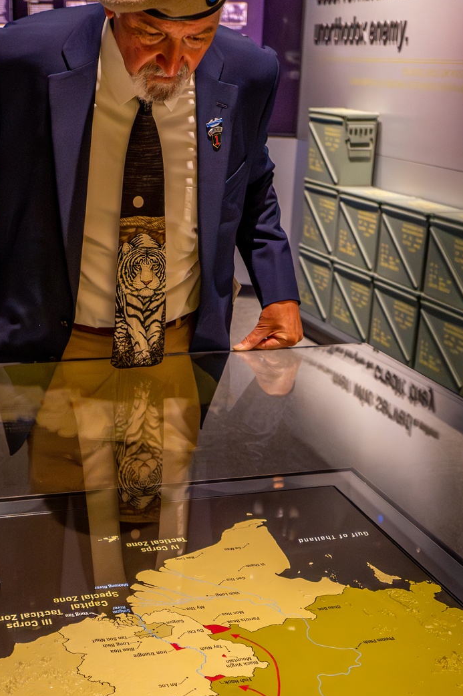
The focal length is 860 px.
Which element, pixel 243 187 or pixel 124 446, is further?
pixel 243 187

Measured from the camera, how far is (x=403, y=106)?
526cm

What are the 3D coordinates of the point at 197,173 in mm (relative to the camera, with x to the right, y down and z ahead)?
(-71, -363, 1785)

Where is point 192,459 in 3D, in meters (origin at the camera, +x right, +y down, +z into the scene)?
(-0.06, 0.17, 1.30)

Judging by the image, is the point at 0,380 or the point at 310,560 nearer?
the point at 310,560

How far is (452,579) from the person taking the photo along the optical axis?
105 centimetres

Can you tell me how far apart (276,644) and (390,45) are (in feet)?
16.5

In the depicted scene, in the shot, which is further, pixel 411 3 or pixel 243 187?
pixel 411 3

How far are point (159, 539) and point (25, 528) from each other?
0.56 feet

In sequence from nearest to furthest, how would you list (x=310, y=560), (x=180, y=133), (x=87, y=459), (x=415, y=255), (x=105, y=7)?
(x=310, y=560)
(x=87, y=459)
(x=105, y=7)
(x=180, y=133)
(x=415, y=255)

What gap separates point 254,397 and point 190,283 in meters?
0.41

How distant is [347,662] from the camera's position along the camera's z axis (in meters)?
0.89

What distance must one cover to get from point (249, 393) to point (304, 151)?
5.28 metres

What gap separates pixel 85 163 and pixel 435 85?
3.70m

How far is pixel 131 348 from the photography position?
1.68 m

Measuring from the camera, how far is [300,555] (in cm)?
108

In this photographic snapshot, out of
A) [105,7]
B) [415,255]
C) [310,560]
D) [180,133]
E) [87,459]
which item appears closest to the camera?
[310,560]

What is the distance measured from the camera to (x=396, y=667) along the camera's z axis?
89cm

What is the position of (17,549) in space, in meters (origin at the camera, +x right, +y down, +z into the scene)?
(-0.26, 0.24, 1.04)

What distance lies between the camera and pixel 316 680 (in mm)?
855

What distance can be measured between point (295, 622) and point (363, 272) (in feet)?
14.4

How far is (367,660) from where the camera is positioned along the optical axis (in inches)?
35.2

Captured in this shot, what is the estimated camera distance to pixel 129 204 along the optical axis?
1.70 metres
